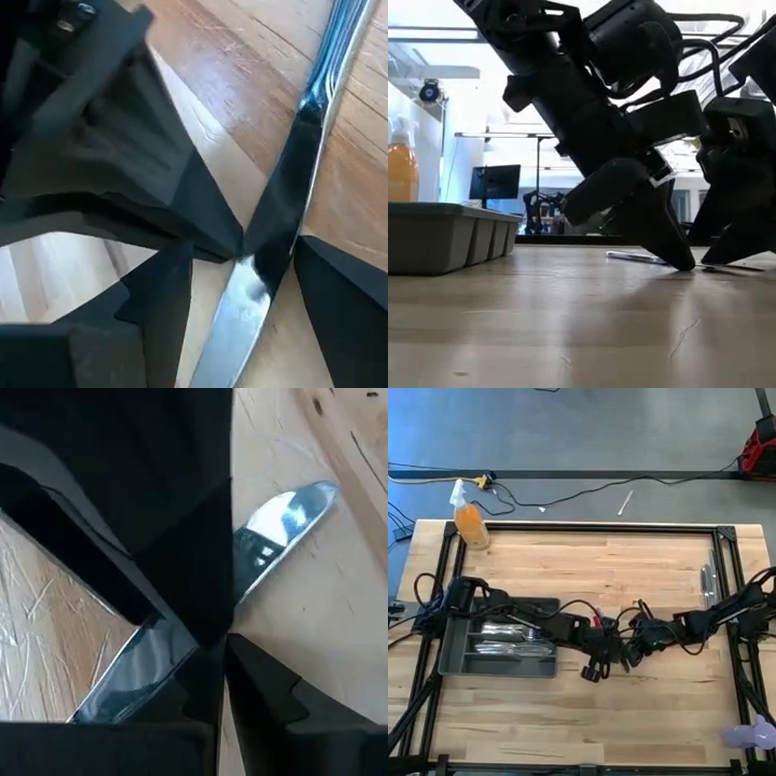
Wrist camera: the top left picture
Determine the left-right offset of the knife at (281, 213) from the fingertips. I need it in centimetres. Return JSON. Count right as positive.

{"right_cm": 1.1}

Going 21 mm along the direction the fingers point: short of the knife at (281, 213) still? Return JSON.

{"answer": false}

